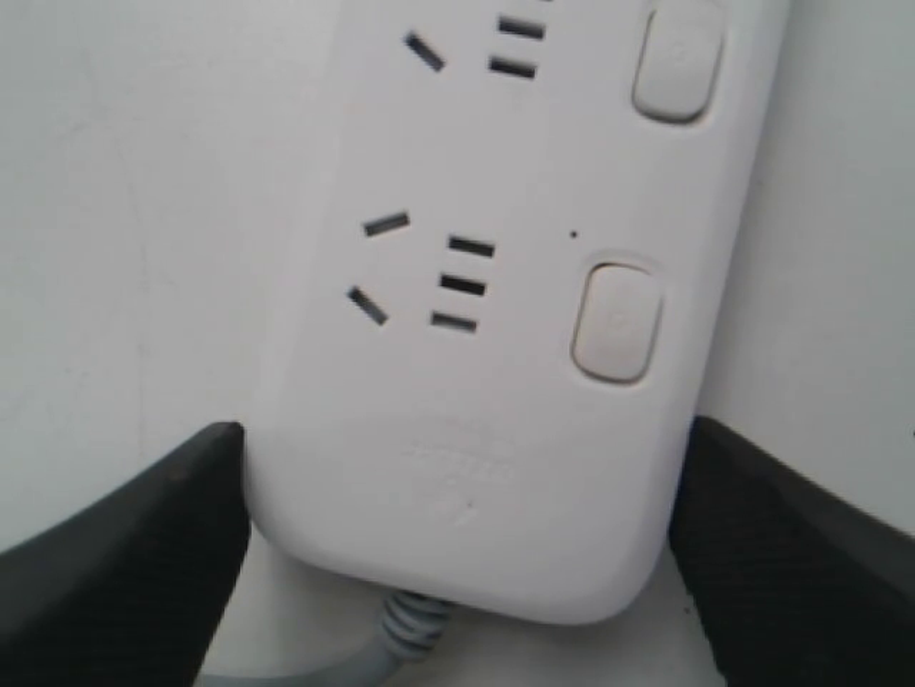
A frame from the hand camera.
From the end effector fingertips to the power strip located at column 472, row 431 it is 1.8 cm.
